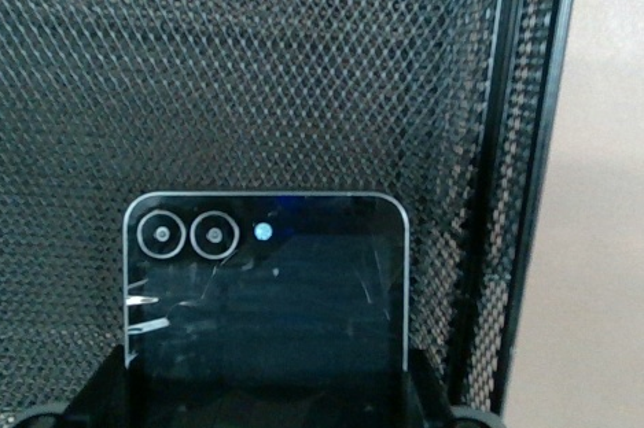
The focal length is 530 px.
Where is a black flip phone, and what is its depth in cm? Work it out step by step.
Location: (265, 298)
Edge pixels: (127, 347), (407, 347)
Size in the image = 407 - 127 = 280 px
Physical size ≈ 7.2 cm
Depth = focal length · physical size / size in the image = 530 · 7.2 / 280 = 13.6 cm
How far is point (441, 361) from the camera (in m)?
0.164
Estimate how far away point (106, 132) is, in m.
0.261
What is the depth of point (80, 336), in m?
0.283
